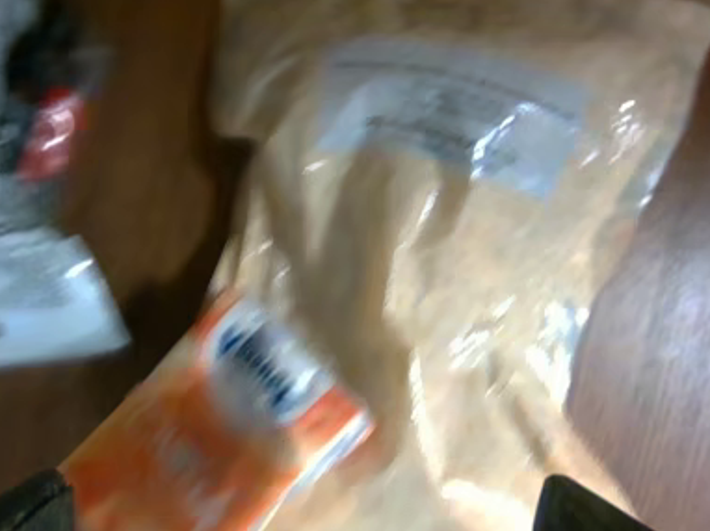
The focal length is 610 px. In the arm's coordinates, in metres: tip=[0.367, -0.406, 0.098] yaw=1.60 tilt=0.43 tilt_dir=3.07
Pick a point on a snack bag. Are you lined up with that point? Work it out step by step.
Snack bag: at (222, 437)
Where the gripper would land: (291, 426)
Gap right in the image ≈ -0.017 m
Gap up in the image ≈ -0.004 m
Image right, in the arm's axes = (cos(yaw), sin(yaw)) = (cos(1.60), sin(1.60)) = (-0.029, 1.000)
Image up, in the arm's axes = (-sin(yaw), cos(yaw)) = (-1.000, -0.029)
Move = gap right · image right + gap up · image up = -0.017 · (-0.029, 1.000) + (-0.004) · (-1.000, -0.029) = (0.004, -0.017) m
Goal = tip + move = (0.367, -0.406) + (0.004, -0.017) = (0.371, -0.423) m
Distance to move = √(0.004² + (-0.017)²) = 0.017 m
Lined up (within 0.02 m)? 0.017 < 0.02, so yes
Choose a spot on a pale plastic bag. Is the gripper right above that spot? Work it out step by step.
Pale plastic bag: at (458, 112)
Where the gripper would land: (291, 426)
Gap right in the image ≈ 0.045 m
Gap up in the image ≈ 0.083 m
Image right, in the arm's axes = (cos(yaw), sin(yaw)) = (cos(1.60), sin(1.60)) = (-0.029, 1.000)
Image up, in the arm's axes = (-sin(yaw), cos(yaw)) = (-1.000, -0.029)
Move = gap right · image right + gap up · image up = 0.045 · (-0.029, 1.000) + 0.083 · (-1.000, -0.029) = (-0.084, 0.043) m
Goal = tip + move = (0.367, -0.406) + (-0.084, 0.043) = (0.283, -0.363) m
Distance to move = √((-0.084)² + 0.043²) = 0.094 m
Lined up (within 0.02 m)? 0.094 ≥ 0.02, so no
